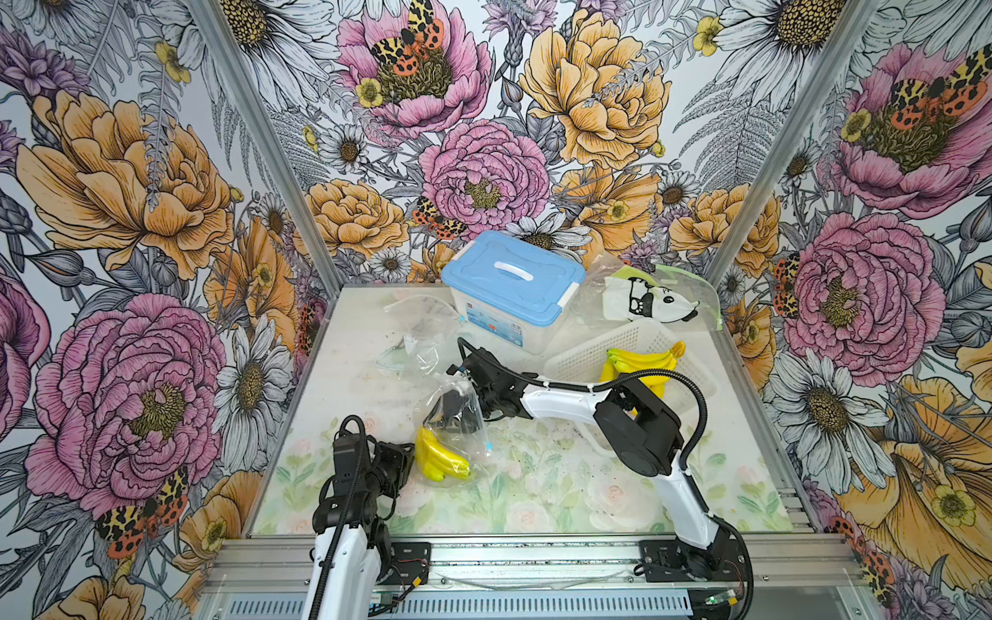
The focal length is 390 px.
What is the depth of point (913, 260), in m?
0.653
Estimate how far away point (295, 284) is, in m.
1.061
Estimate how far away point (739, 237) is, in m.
1.105
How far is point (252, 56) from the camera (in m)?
0.791
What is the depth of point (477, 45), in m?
0.799
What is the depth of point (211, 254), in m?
0.748
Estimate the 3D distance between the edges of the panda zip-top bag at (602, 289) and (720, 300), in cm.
32.3
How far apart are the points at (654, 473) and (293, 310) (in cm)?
95.1
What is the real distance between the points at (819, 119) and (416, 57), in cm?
86.5
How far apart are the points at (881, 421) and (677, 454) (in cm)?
44.1
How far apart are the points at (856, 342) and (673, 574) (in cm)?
56.6
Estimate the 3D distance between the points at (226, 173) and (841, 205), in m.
1.240
